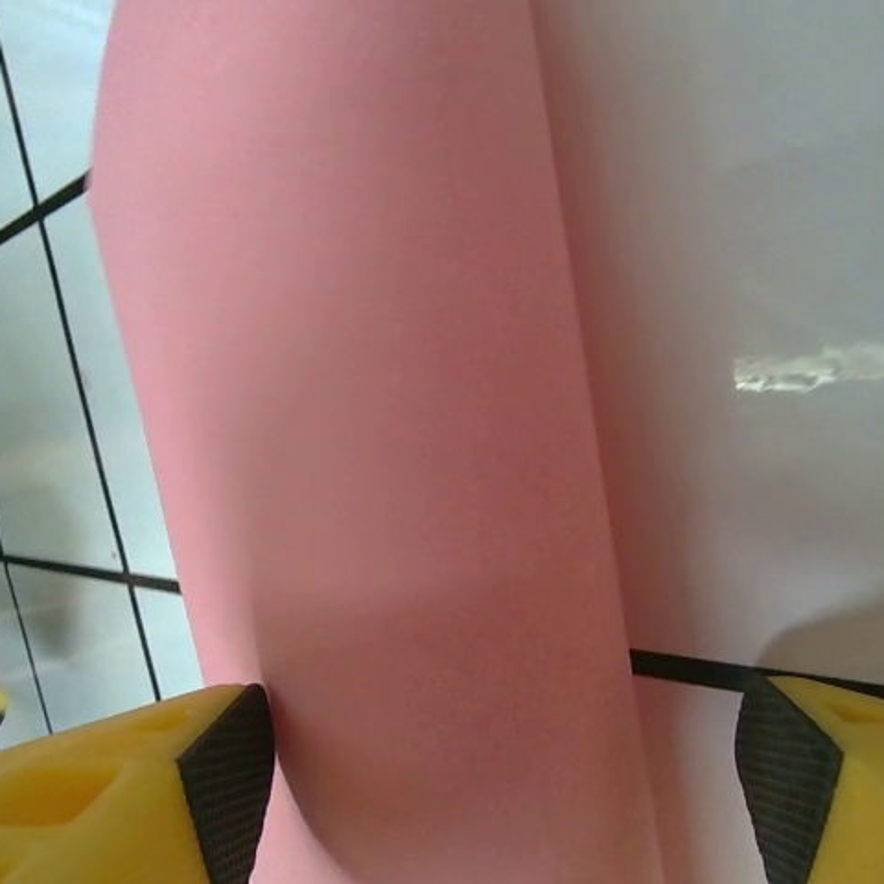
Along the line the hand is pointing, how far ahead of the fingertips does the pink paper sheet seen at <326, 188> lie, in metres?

0.018 m

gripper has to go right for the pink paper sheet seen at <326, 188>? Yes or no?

no

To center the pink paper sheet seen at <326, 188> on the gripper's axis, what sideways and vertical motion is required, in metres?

0.021 m to the left, then 0.062 m up

